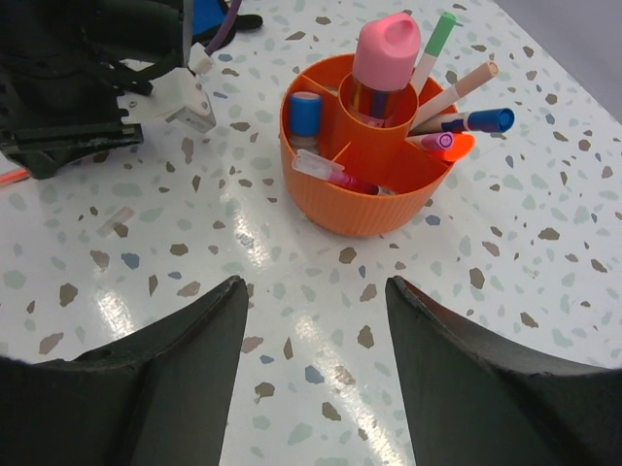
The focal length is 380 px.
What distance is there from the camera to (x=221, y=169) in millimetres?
382

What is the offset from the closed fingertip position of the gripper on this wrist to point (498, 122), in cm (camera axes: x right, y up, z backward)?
(12.4, 9.7, -10.9)

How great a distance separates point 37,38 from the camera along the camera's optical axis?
8.91 inches

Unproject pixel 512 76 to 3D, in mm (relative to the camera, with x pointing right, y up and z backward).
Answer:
(244, 205, -477)

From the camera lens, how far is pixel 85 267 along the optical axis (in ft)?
1.090

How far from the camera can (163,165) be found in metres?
0.376

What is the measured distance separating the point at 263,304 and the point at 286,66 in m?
0.276

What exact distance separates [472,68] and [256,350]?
16.59 inches

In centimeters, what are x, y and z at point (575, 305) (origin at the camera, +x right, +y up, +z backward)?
(25.6, -6.6, -37.6)

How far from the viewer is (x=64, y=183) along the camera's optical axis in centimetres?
35.7

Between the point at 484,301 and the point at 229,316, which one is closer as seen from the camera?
the point at 229,316

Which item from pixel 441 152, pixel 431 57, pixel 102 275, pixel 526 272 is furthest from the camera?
pixel 526 272

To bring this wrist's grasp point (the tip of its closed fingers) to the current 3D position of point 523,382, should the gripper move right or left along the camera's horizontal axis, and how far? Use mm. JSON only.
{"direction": "right", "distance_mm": 28}

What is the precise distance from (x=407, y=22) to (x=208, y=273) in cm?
25.2

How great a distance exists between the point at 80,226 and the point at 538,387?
0.386 meters

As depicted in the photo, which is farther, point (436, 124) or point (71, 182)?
point (71, 182)

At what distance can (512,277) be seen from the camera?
37.9 centimetres

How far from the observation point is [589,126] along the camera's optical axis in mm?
463

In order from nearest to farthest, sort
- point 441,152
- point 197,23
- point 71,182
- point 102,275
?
point 441,152, point 102,275, point 71,182, point 197,23

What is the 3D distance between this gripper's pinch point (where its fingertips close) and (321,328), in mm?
199

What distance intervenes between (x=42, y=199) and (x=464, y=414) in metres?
0.403

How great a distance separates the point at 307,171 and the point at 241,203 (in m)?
0.125

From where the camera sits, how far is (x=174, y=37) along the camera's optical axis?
0.224 metres

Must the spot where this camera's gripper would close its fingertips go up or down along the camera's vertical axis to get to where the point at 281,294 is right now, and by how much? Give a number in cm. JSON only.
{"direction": "down", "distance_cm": 3.2}

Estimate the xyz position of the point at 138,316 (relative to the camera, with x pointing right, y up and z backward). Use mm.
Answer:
(-153, -66, -324)

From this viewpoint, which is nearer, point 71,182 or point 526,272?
point 71,182

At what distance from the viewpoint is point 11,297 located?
316 millimetres
